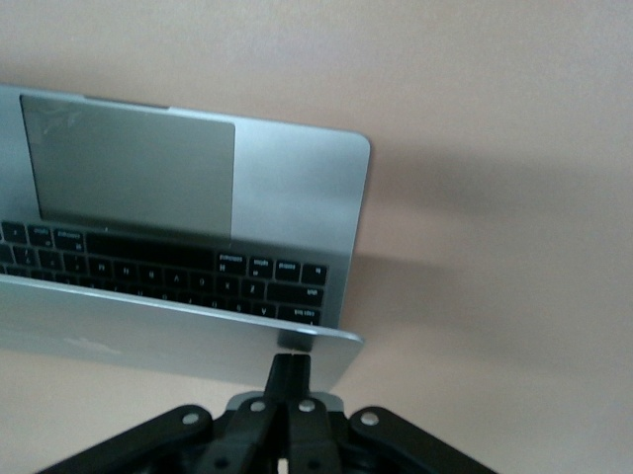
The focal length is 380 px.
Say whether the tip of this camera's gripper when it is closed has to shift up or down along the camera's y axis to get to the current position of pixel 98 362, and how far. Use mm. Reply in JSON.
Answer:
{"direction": "down", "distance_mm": 48}

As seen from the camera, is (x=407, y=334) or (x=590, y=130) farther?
(x=407, y=334)

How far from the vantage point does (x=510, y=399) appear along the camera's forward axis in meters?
0.318

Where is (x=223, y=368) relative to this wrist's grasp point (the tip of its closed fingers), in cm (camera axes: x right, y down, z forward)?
(-4.5, 1.6, 5.7)

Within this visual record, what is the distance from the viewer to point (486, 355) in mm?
302

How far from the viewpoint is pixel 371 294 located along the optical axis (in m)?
0.285

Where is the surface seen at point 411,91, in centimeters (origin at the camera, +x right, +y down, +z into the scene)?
(5.6, -8.9, 22.9)

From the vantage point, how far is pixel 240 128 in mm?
235

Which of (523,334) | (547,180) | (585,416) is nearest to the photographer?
(547,180)

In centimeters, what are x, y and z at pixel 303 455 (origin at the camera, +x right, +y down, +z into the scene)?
(-0.4, 5.1, 8.9)

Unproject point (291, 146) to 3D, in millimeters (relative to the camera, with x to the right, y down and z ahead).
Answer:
(-17, -57, 237)

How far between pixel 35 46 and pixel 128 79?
0.057 metres

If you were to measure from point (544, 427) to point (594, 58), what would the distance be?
0.955ft

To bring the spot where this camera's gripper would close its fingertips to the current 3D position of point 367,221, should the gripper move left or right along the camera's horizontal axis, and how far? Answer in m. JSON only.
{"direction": "right", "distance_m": 0.044}

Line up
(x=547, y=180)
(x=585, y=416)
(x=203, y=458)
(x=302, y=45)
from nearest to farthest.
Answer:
(x=203, y=458) < (x=302, y=45) < (x=547, y=180) < (x=585, y=416)

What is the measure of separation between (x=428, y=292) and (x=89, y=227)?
0.814 feet

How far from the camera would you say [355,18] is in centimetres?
21.6

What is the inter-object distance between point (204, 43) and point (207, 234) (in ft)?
0.393

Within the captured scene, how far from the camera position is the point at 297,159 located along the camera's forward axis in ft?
0.789

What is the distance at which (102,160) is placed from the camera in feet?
0.817

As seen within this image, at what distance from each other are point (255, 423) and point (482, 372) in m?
0.256

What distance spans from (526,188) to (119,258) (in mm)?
286

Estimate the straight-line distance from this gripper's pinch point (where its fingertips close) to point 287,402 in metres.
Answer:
0.042

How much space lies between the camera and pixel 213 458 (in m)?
0.088

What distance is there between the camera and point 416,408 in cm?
32.6

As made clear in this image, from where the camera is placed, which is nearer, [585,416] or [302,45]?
[302,45]
